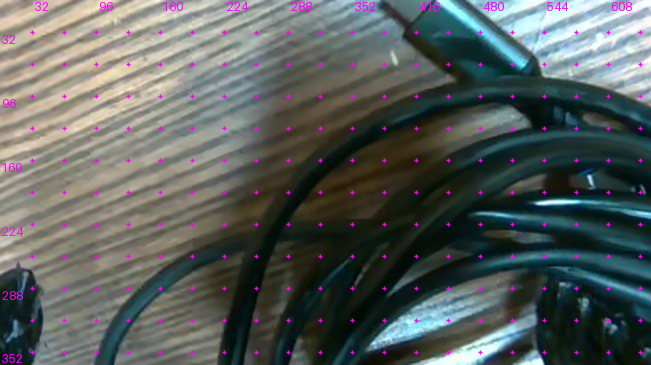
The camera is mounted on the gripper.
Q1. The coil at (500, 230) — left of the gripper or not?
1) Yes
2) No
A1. 2

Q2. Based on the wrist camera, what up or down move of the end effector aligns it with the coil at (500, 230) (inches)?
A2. up: 0.2in

